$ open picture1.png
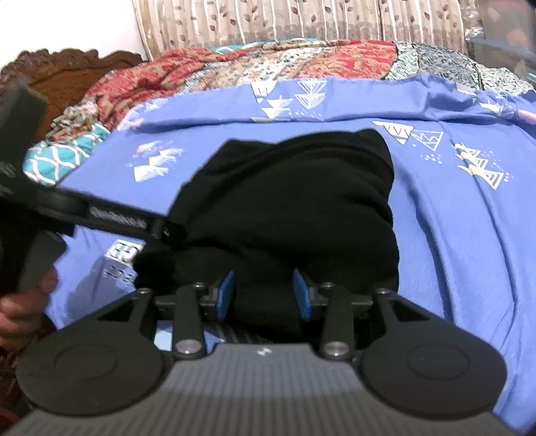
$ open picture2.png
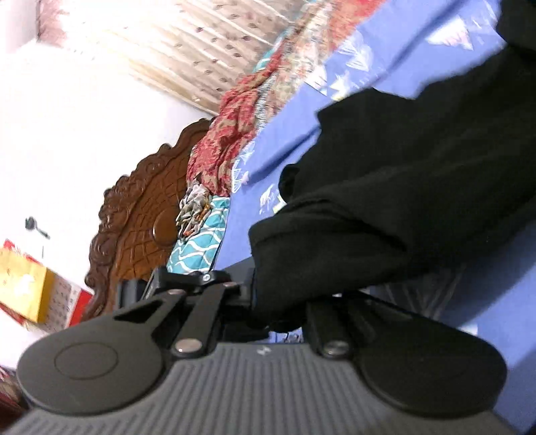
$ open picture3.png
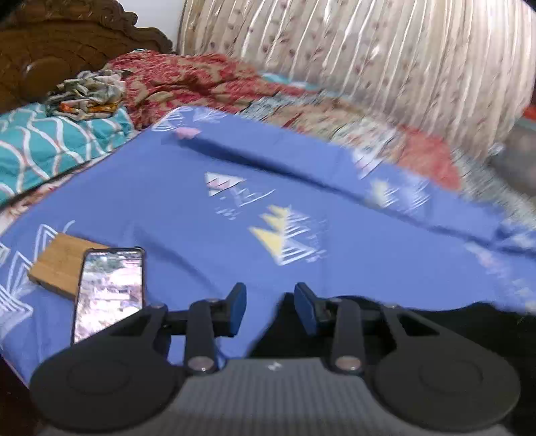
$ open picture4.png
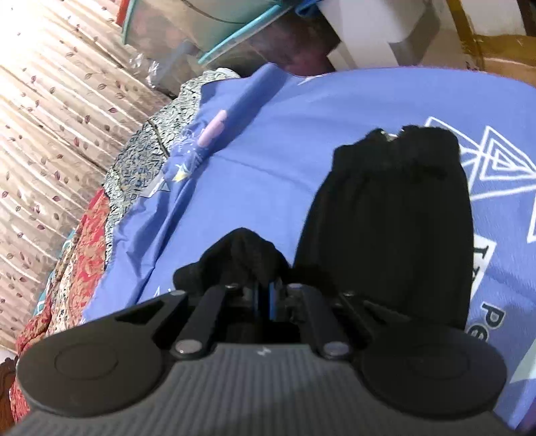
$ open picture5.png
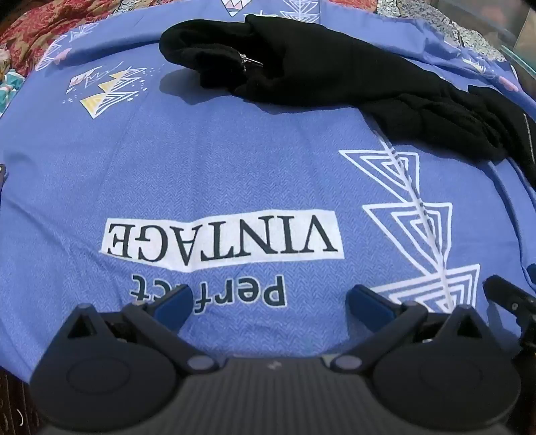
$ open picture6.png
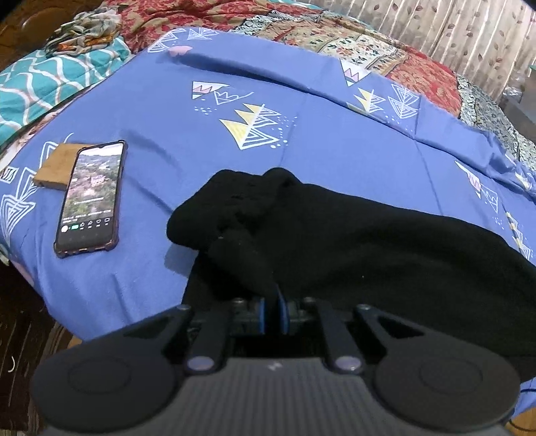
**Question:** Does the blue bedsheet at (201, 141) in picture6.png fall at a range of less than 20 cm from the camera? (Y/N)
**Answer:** N.

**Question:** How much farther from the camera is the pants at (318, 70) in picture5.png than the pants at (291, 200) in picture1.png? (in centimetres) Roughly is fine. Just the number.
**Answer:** 5

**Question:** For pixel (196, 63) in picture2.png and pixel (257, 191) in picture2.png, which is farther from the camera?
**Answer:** pixel (196, 63) in picture2.png

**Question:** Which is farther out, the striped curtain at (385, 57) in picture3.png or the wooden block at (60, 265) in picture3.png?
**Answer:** striped curtain

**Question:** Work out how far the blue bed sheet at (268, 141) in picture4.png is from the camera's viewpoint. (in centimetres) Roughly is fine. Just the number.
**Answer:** 42

